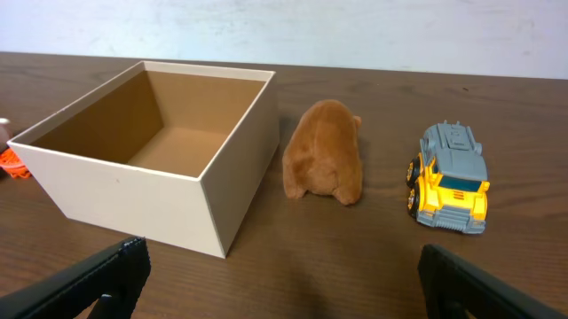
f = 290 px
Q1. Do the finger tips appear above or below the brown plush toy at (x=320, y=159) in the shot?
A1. below

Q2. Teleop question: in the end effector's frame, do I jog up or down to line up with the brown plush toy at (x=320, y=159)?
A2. down

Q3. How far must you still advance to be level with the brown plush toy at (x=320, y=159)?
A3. 18.2 cm

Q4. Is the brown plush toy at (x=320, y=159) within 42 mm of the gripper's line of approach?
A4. no

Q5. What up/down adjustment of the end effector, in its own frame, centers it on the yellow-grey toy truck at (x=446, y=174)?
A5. 4.2 cm down

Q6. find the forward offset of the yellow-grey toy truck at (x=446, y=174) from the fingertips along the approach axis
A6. 14.5 cm

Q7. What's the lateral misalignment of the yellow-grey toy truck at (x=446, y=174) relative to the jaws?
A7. 14.0 cm right

